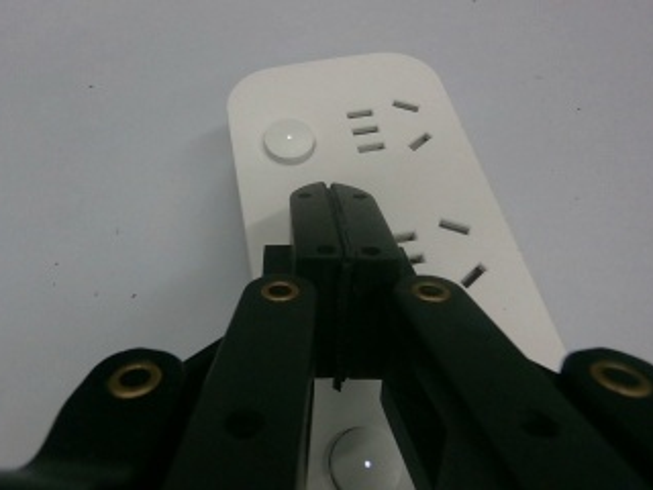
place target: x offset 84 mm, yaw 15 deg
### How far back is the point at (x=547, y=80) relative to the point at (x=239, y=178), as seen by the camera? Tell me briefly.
by 6.7 cm

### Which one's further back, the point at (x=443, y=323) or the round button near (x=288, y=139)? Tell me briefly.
My answer is the round button near (x=288, y=139).

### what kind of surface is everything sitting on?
Plain, pale grey-white surface

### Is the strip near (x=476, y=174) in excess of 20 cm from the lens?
no

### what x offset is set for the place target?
The x offset for the place target is 84 mm.

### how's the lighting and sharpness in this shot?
Dim, slightly soft and grainy

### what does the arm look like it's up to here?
Possibly reaching to press a button on a power strip

